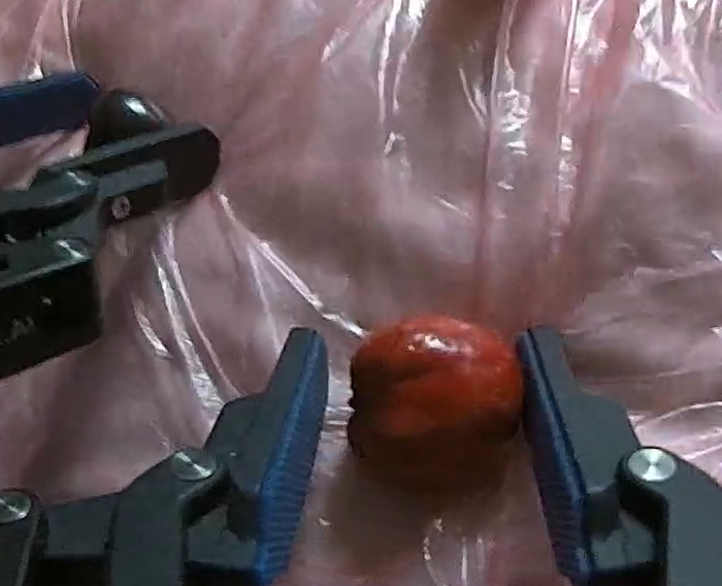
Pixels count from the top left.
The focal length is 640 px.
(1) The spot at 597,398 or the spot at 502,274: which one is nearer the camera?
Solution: spot at 597,398
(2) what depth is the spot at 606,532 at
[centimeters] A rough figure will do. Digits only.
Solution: 7
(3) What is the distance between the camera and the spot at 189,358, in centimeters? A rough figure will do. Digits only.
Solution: 14
